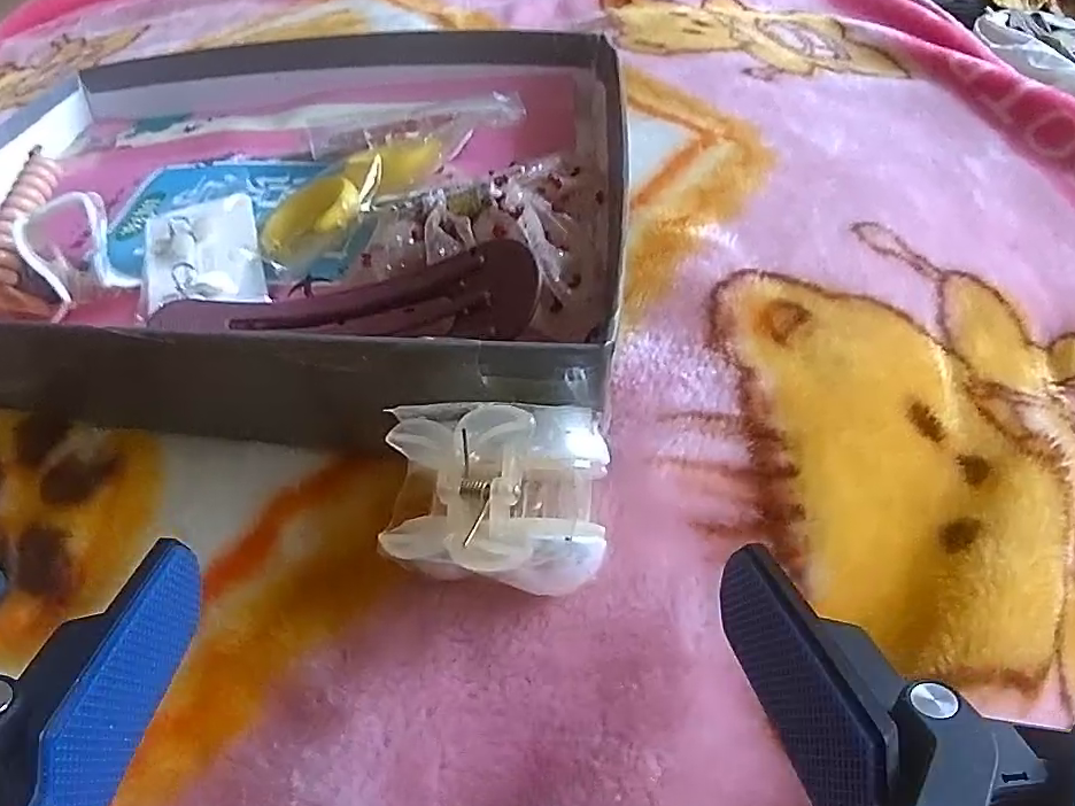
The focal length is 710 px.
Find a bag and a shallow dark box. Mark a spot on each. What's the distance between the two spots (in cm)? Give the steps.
Bag: pixel (496, 511), depth ≈ 13.2 cm
Shallow dark box: pixel (192, 390), depth ≈ 16.8 cm
Difference in the image plane ≈ 7.7 cm
Depth difference = 16.8 - 13.2 = 3.6 cm
Total distance = √(difference in the image plane² + depth difference²) = √(7.7² + 3.6²) = 8.5 cm
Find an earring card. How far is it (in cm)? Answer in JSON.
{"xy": [198, 264], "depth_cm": 21.9}
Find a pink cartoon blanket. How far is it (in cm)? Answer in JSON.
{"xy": [869, 322], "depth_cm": 19.3}
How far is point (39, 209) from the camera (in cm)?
20.9
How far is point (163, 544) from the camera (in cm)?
10.6
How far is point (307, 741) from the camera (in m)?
0.125
